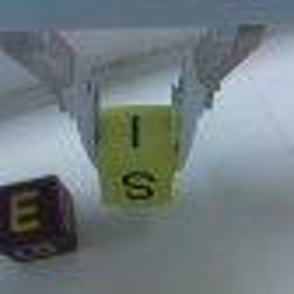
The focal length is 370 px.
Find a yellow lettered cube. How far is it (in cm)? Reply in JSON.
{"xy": [138, 152], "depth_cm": 17.5}
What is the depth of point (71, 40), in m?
0.251
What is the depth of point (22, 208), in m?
0.189
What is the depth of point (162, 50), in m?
0.281
